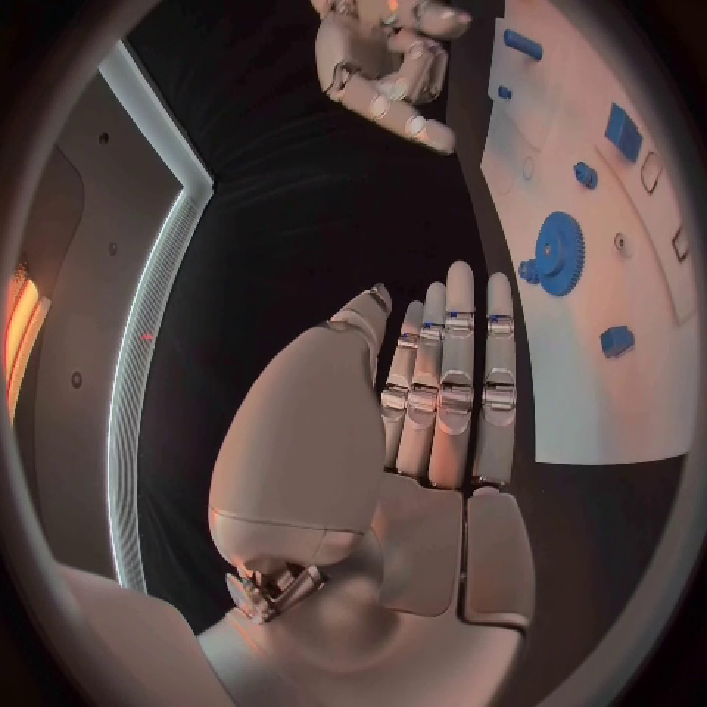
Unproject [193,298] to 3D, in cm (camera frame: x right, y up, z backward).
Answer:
(-83.4, 23.3, -82.3)

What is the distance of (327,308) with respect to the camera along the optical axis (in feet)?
2.111

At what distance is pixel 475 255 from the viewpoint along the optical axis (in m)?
0.560

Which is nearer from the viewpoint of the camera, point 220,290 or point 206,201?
point 220,290

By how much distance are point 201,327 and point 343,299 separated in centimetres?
68.3

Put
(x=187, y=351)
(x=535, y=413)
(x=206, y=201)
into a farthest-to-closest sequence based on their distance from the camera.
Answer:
(x=206, y=201) > (x=187, y=351) > (x=535, y=413)

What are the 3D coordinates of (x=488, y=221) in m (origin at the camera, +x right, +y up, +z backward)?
(0.226, 0.183, -0.275)

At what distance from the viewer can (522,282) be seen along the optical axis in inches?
7.40

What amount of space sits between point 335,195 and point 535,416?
2.943 feet

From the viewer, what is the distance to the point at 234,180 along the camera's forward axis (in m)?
1.029

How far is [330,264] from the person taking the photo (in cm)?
68.1

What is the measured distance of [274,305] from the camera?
27.42 inches

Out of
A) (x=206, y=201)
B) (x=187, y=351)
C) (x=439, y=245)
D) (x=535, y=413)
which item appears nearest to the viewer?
(x=535, y=413)

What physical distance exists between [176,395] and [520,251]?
1193 mm

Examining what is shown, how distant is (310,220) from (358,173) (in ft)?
0.951

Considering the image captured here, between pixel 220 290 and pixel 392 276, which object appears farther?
pixel 220 290

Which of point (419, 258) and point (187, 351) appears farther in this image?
point (187, 351)

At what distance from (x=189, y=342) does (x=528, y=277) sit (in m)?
1.138

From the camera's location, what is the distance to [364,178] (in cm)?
75.4

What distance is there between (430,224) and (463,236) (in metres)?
0.119

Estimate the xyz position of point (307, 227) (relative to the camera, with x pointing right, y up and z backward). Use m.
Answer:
(-0.201, 0.416, -0.751)

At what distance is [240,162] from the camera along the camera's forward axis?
100.8 centimetres

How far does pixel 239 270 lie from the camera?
2.582 feet
